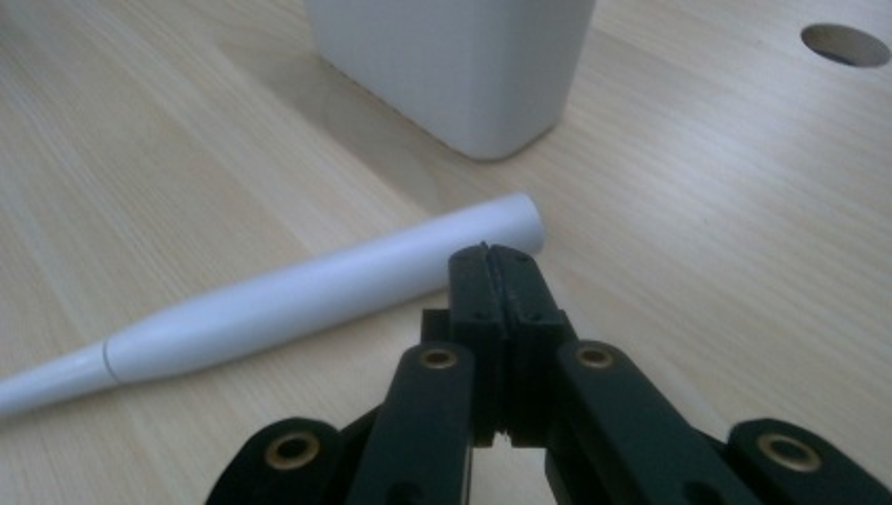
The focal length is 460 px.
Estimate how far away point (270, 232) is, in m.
0.193
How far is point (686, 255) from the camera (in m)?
0.189
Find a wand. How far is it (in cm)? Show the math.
Location: (306, 293)
Opposite edges: (256, 276), (279, 344)
Span in pixels = √((279 - 256)² + (344 - 276)²) = 72 px
True span ≈ 2.5 cm
Distance from the camera = focal length · true span / span in pixels = 460 · 2.5 / 72 = 16.0 cm
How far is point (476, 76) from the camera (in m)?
0.177
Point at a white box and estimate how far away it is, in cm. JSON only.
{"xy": [453, 64], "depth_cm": 17.9}
